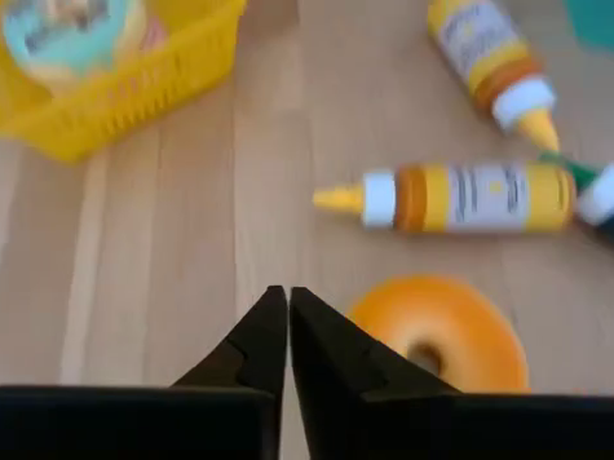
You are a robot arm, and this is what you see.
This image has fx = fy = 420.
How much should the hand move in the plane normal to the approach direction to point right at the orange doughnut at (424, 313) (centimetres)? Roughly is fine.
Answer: 8 cm to the right; 5 cm down
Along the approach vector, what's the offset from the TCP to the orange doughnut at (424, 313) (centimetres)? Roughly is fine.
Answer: Approx. 8 cm
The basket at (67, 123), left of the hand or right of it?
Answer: Left
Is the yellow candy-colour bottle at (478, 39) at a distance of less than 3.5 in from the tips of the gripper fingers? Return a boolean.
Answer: False
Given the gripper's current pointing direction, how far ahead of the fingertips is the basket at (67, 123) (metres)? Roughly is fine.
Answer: Approx. 0.14 m
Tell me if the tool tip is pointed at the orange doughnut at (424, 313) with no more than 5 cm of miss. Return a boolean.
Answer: False
